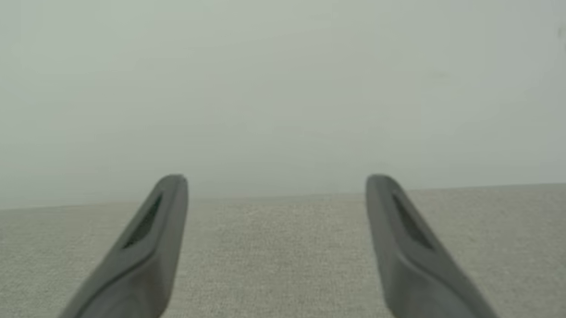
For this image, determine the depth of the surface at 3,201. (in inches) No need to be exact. 29
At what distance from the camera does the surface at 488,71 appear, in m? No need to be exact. 0.59
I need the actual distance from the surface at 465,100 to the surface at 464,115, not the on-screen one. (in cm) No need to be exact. 2
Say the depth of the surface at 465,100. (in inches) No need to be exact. 24
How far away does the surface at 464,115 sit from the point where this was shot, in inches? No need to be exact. 24
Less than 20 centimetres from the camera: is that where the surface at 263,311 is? no
